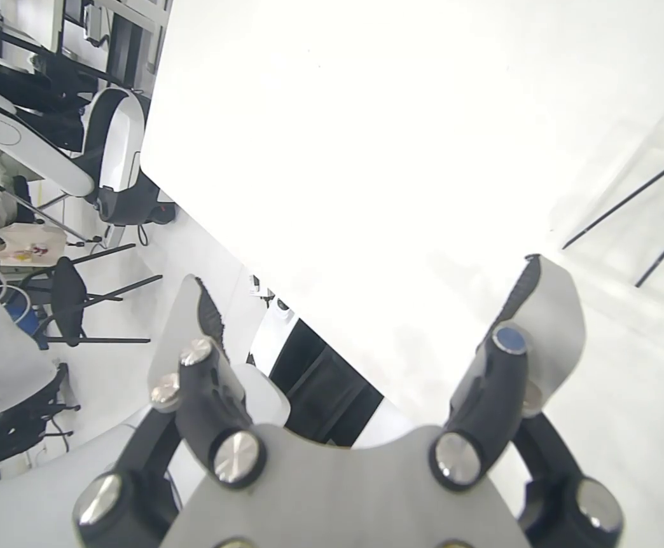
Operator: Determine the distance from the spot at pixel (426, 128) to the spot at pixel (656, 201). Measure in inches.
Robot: 7.0in
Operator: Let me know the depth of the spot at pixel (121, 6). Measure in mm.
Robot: 1630mm
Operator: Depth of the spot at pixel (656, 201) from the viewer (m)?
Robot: 0.150m
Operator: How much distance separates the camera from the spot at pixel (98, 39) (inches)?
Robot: 87.7in
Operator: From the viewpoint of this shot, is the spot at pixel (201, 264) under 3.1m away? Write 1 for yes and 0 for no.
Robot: 1
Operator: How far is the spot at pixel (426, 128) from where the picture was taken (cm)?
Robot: 24.6cm
